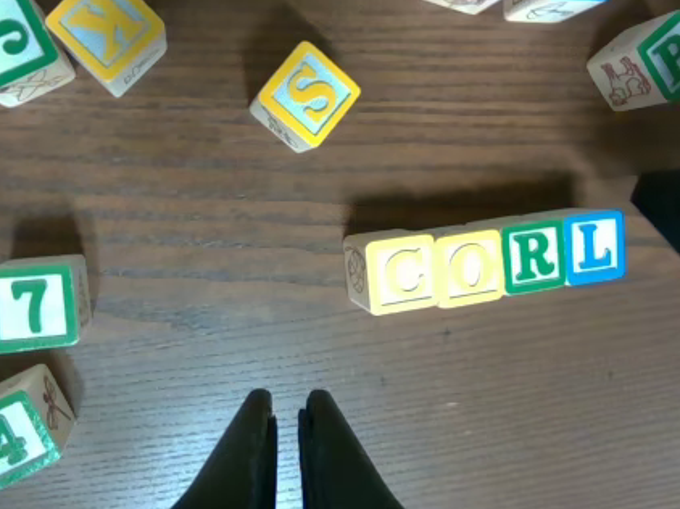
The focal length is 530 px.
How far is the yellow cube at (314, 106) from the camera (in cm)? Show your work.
True size ≈ 3.0 cm
Opposite edges: (276, 74), (336, 125)
Apparent size = √((336 − 276)² + (125 − 74)²) = 79 px
Distance from the camera = focal length × true size ÷ apparent size = 530 × 3.0 ÷ 79 = 20.1 cm
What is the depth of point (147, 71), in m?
0.215
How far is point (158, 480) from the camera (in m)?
0.229
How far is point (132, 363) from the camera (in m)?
0.223
